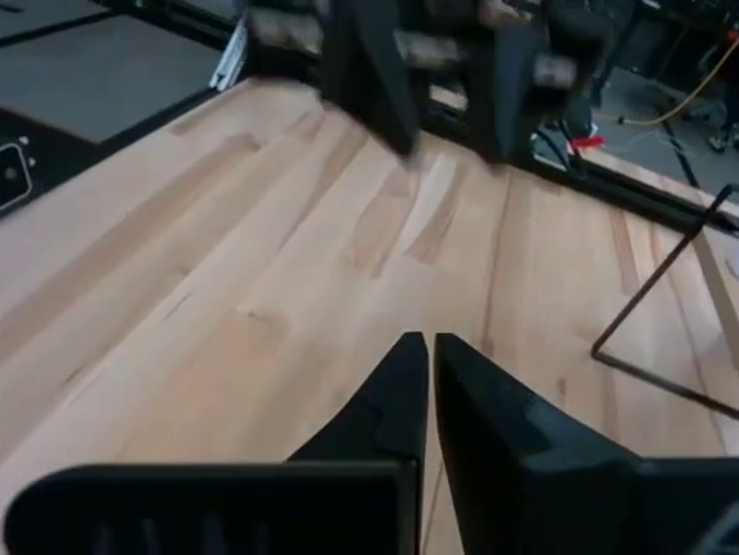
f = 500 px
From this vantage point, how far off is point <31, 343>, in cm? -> roughly 31.8cm
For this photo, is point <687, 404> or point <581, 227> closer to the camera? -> point <687, 404>
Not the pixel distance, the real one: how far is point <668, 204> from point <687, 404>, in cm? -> roughly 37.7cm
